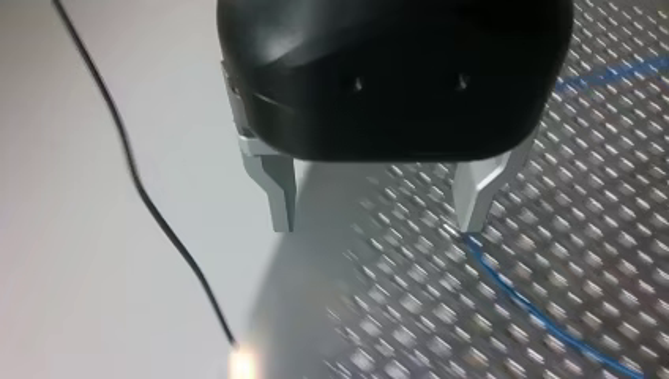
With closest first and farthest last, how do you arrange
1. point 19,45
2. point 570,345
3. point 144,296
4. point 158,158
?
point 570,345 < point 144,296 < point 158,158 < point 19,45

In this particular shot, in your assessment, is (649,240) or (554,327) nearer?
(554,327)

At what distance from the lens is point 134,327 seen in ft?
0.955

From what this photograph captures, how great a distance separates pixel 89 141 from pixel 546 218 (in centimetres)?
33.7

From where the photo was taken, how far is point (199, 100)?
1.264 ft

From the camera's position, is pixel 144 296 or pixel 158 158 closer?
pixel 144 296

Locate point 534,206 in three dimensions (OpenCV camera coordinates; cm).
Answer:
(12.9, 0.1, 32.1)

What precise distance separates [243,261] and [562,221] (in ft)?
0.685

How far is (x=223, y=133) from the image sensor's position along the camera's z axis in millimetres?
367

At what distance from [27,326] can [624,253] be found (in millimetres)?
372

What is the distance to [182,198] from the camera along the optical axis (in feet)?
1.109

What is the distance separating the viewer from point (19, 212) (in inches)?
13.31

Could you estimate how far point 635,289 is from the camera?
288 mm

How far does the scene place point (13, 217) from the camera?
33.6cm

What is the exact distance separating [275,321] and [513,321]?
0.462 ft

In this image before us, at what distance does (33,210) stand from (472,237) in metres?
0.303

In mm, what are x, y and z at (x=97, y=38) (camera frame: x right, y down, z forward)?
(-216, -147, 429)

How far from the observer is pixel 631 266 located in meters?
0.296

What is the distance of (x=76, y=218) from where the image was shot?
0.333 metres

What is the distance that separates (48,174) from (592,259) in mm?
380

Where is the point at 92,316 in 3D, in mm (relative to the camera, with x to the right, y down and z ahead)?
(-152, 69, 296)

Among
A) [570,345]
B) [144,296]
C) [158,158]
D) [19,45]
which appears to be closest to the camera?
[570,345]

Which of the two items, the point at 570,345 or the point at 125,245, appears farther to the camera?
the point at 125,245
